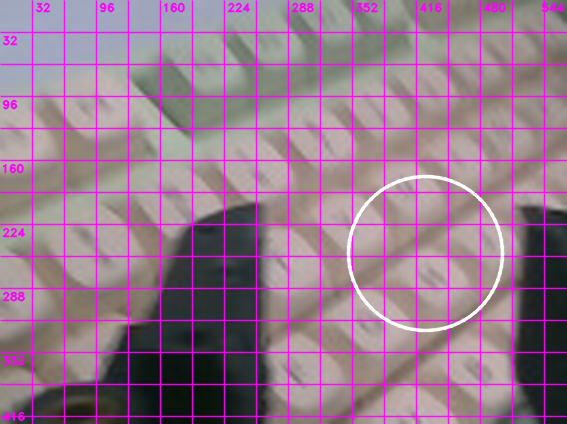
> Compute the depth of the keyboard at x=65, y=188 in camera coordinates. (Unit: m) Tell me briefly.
It's roughly 0.159 meters from the lens.
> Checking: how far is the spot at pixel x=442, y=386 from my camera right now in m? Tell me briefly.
Approximately 0.149 meters.
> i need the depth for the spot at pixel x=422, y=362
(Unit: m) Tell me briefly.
Its depth is about 0.157 meters.
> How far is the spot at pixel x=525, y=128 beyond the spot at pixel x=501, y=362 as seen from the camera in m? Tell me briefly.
Approximately 0.052 meters.
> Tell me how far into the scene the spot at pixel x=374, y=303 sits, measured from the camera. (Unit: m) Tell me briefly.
The spot at pixel x=374, y=303 sits about 0.157 meters away.
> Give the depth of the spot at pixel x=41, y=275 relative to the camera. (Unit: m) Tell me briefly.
Maybe 0.141 meters.
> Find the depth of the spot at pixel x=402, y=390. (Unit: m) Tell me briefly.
The camera is 0.146 meters from the spot at pixel x=402, y=390.
